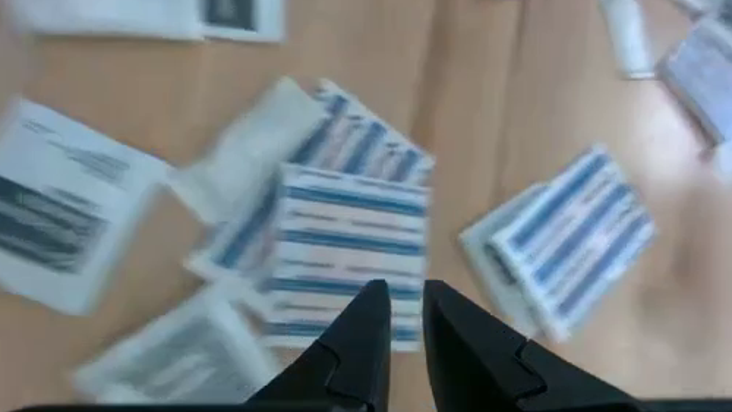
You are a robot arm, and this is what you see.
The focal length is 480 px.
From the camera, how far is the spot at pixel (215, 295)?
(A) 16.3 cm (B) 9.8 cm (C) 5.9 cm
(A) 16.3 cm
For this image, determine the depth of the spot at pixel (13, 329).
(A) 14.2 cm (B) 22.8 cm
(A) 14.2 cm
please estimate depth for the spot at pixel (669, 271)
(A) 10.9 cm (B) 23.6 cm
(B) 23.6 cm
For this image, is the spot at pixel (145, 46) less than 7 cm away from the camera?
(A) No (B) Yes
(A) No
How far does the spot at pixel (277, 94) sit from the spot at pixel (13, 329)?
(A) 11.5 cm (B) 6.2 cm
(A) 11.5 cm
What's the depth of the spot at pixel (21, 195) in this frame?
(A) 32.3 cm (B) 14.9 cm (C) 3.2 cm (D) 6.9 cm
(B) 14.9 cm
